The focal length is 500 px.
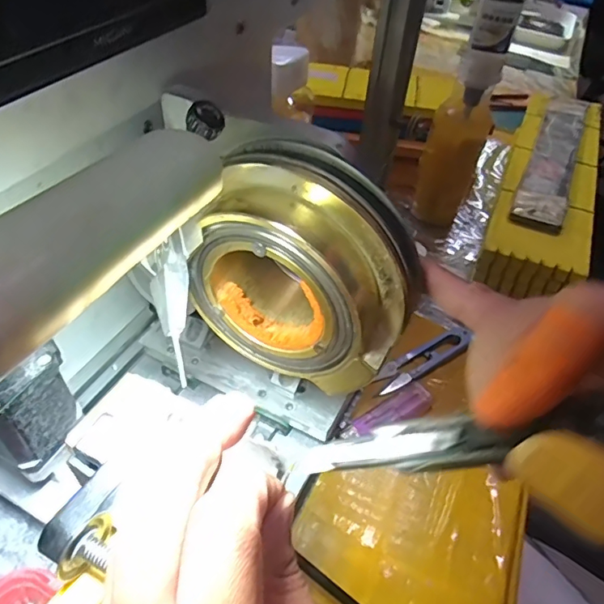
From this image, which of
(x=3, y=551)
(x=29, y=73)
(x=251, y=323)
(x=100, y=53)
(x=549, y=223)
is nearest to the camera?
(x=29, y=73)

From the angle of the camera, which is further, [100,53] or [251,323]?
[251,323]

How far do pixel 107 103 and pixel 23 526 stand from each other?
0.249 meters

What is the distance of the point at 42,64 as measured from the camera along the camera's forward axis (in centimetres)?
18.9

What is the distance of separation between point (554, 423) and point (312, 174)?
0.125 m

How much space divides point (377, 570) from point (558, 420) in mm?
181

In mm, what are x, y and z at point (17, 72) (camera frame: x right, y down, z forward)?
(-103, -83, 181)

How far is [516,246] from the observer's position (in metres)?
0.417

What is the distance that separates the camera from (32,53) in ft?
0.605

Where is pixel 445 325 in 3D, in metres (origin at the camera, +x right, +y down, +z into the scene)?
(0.126, 0.020, 0.437)

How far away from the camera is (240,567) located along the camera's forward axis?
138mm

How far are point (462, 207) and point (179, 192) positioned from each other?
506 mm

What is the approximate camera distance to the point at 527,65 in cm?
92.9

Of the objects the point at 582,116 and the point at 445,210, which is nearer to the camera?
the point at 445,210

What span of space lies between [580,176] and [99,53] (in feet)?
1.514

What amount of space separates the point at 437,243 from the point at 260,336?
32.3cm

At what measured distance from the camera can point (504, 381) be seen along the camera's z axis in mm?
154

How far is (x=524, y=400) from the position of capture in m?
0.150

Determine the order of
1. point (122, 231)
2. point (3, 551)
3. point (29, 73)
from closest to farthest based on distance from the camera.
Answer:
point (122, 231) < point (29, 73) < point (3, 551)

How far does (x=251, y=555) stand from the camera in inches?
5.58

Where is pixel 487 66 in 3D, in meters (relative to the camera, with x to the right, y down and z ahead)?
(0.161, -0.203, 0.431)

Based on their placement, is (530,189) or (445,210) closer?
(530,189)

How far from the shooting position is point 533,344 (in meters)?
0.151
